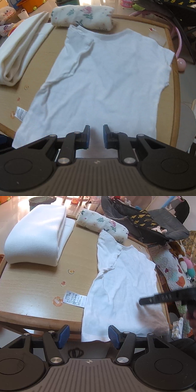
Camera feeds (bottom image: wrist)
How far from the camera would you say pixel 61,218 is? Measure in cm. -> Estimated at 21.8 cm.
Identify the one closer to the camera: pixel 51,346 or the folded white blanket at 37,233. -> Pixel 51,346 is in front.
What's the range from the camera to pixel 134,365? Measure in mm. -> Approximately 53 mm.
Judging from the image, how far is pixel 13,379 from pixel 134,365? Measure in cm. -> Around 6.7 cm.
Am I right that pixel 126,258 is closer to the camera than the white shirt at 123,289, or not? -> no
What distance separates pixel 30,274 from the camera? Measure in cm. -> Pixel 30,274 sits about 19.2 cm away.
